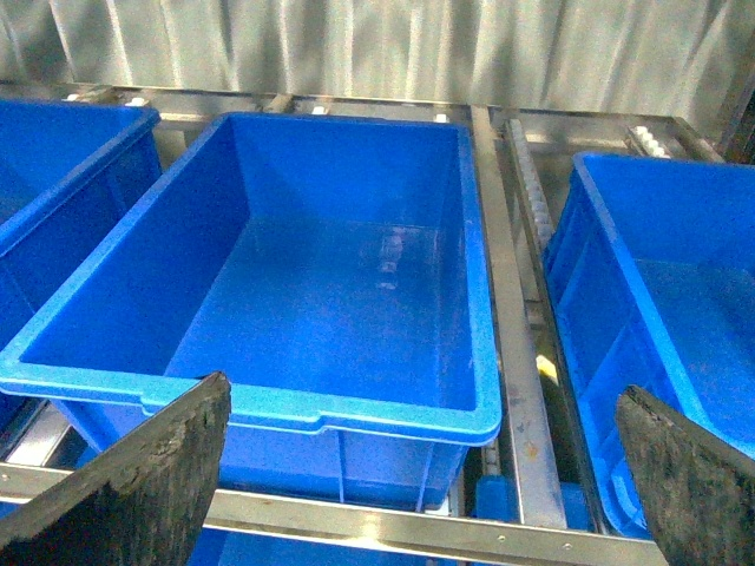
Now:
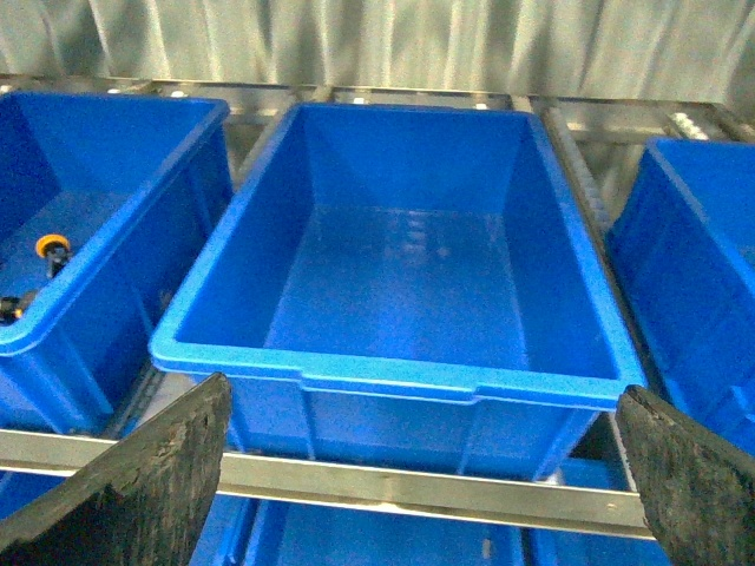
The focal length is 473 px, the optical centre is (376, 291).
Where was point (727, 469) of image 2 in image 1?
on the gripper
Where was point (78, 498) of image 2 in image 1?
on the gripper
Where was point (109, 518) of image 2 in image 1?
on the gripper
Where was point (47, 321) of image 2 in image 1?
out of view
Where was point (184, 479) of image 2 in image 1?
on the gripper
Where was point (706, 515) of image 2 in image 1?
on the gripper
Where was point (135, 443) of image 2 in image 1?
on the gripper
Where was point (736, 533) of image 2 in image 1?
on the gripper
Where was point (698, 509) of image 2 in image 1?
on the gripper
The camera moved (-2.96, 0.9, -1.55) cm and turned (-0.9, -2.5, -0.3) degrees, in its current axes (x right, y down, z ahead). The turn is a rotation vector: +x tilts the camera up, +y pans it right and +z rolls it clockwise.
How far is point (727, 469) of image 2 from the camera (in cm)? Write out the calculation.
In image 1: it moves with the camera, so can't triangulate
Depth: about 7.3 cm
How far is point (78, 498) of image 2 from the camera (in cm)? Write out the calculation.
In image 1: it moves with the camera, so can't triangulate
Depth: about 6.4 cm
